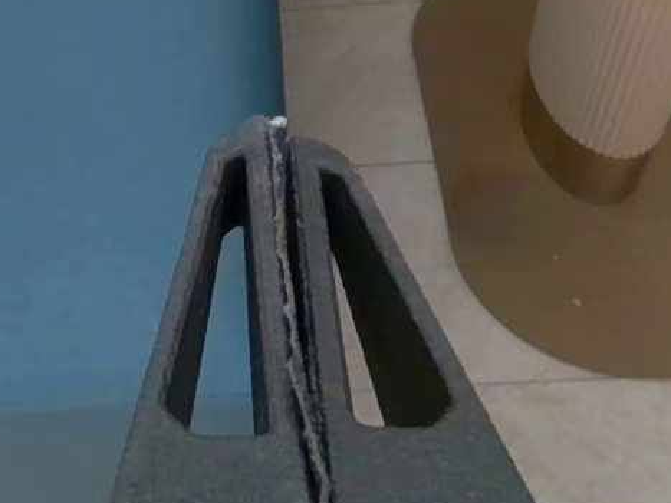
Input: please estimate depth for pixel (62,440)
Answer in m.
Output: 0.620 m, roughly.
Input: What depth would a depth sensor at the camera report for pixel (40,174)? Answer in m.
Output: 0.684 m or so.
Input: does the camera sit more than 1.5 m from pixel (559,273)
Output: nope
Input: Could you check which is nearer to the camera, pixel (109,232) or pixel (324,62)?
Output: It looks like pixel (109,232) is nearer.
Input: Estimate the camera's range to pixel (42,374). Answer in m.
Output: Looks like 0.589 m.
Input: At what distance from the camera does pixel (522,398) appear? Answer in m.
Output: Roughly 1.098 m.
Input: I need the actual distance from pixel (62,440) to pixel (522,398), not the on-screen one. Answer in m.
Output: They're about 0.615 m apart.
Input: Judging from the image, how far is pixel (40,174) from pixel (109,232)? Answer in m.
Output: approx 0.082 m
